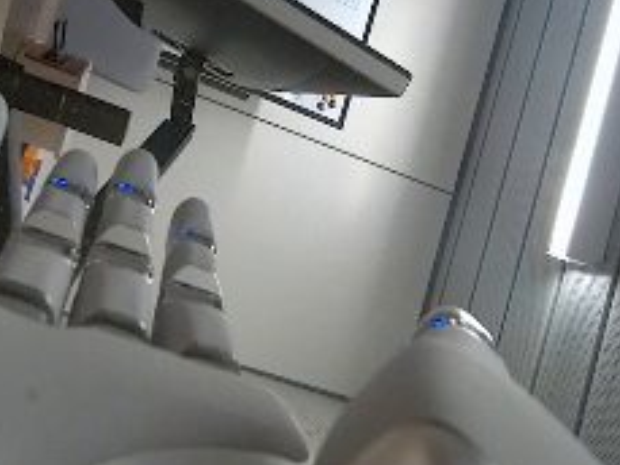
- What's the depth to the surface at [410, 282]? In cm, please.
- The surface at [410, 282] has a depth from the camera of 257.6 cm.
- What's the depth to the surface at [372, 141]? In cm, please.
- The surface at [372, 141] has a depth from the camera of 246.9 cm.
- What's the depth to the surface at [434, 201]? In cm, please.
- The surface at [434, 201] has a depth from the camera of 257.6 cm.
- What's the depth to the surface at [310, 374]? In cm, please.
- The surface at [310, 374] has a depth from the camera of 247.6 cm.
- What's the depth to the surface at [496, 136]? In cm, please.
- The surface at [496, 136] has a depth from the camera of 244.7 cm.
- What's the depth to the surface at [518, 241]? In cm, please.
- The surface at [518, 241] has a depth from the camera of 219.3 cm.
